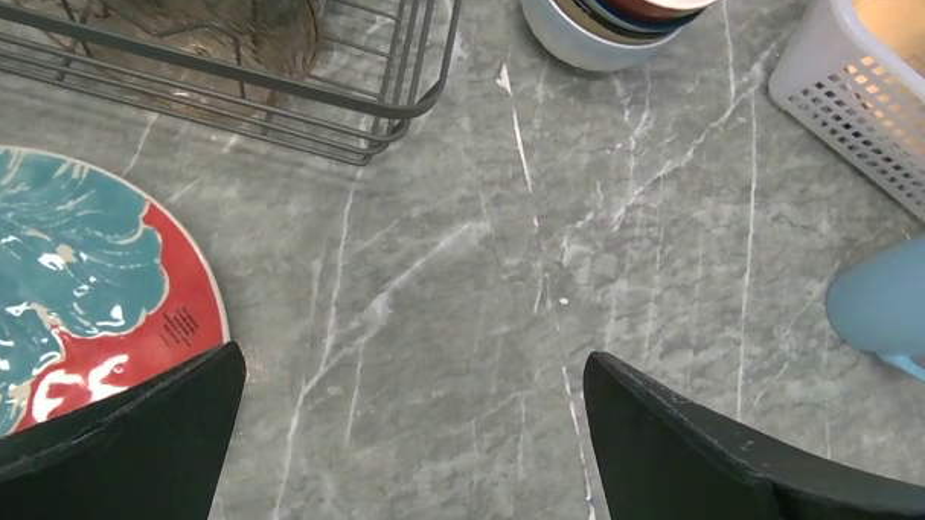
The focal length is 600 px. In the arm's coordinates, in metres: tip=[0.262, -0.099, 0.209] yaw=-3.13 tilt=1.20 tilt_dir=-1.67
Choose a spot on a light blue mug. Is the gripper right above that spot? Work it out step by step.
Light blue mug: at (875, 302)
Spot straight below the gripper: (325, 424)
Error right in the image ≈ 0.361 m
Error up in the image ≈ 0.092 m
Image right, in the arm's axes = (cos(yaw), sin(yaw)) = (cos(-3.13), sin(-3.13)) = (-1.000, -0.012)
Image up, in the arm's axes = (-sin(yaw), cos(yaw)) = (0.012, -1.000)
Move = error right * image right + error up * image up = 0.361 * (-1.000, -0.012) + 0.092 * (0.012, -1.000) = (-0.360, -0.096) m
Goal = tip + move = (0.262, -0.099) + (-0.360, -0.096) = (-0.098, -0.195) m
Distance to move = sqrt((-0.360)^2 + (-0.096)^2) = 0.373 m
Lined up (within 0.02 m)? 0.373 >= 0.02, so no
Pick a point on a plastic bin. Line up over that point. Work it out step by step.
Plastic bin: at (849, 89)
Spot straight below the gripper: (325, 424)
Error right in the image ≈ 0.342 m
Error up in the image ≈ 0.240 m
Image right, in the arm's axes = (cos(yaw), sin(yaw)) = (cos(-3.13), sin(-3.13)) = (-1.000, -0.012)
Image up, in the arm's axes = (-sin(yaw), cos(yaw)) = (0.012, -1.000)
Move = error right * image right + error up * image up = 0.342 * (-1.000, -0.012) + 0.240 * (0.012, -1.000) = (-0.339, -0.244) m
Goal = tip + move = (0.262, -0.099) + (-0.339, -0.244) = (-0.077, -0.343) m
Distance to move = sqrt((-0.339)^2 + (-0.244)^2) = 0.418 m
Lined up before the move (within 0.02 m)? 0.418 >= 0.02, so no
